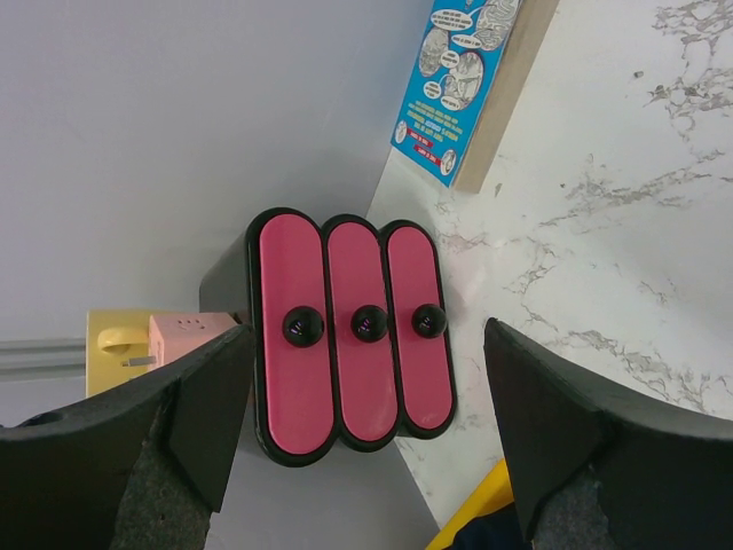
* **lens-to-spot at x=118, y=399 distance:** 85 mm.
* **the spot at x=376, y=178 depth (from camera):** 524 mm.
* **range delta the spot at x=359, y=305 minus the spot at x=601, y=433:** 296 mm.
* **measured depth of the spot at x=700, y=50:** 244 mm.
* **depth at the spot at x=151, y=430:** 80 mm.
* **estimated depth of the spot at x=124, y=159:** 395 mm.
